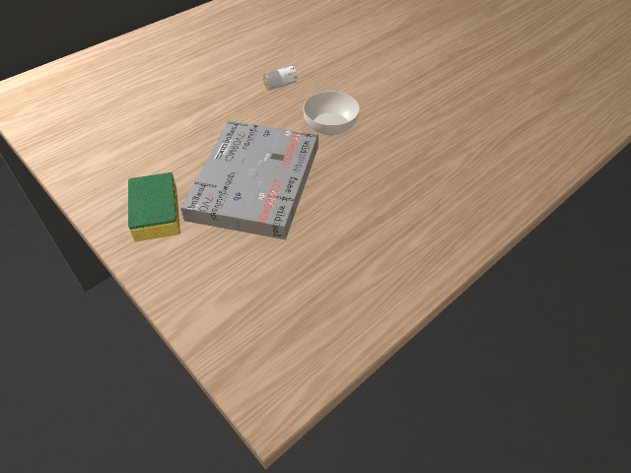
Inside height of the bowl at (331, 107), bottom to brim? 0.036 metres.
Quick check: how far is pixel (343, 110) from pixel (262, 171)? 0.235 metres.
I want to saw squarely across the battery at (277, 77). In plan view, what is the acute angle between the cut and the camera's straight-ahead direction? 27 degrees.
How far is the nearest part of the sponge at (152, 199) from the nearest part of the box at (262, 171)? 0.007 metres.
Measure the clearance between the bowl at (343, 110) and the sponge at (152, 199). 0.255 metres.
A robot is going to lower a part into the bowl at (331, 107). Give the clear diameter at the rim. 0.098 metres.
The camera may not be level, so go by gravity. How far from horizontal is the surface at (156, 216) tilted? 0 degrees.
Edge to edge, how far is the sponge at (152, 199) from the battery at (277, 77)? 0.298 metres.
